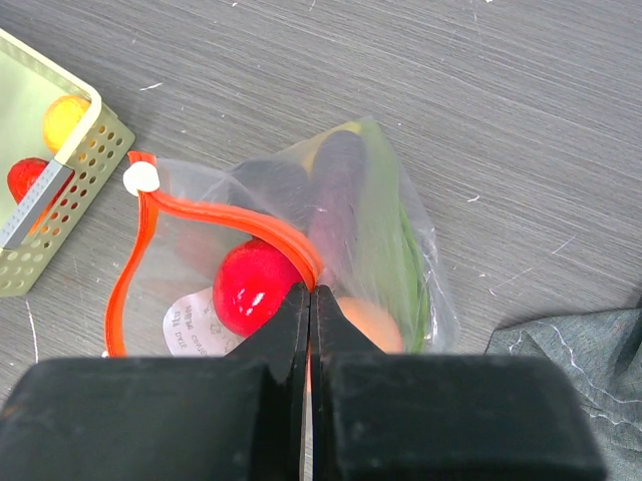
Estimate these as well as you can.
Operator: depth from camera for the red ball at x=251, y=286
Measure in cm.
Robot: 27cm
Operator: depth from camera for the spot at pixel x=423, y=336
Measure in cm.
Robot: 36cm
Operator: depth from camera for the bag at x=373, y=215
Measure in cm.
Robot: 37cm
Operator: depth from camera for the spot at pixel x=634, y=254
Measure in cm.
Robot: 36cm
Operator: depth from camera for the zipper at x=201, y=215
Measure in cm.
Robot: 16cm
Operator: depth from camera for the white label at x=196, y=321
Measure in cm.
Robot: 29cm
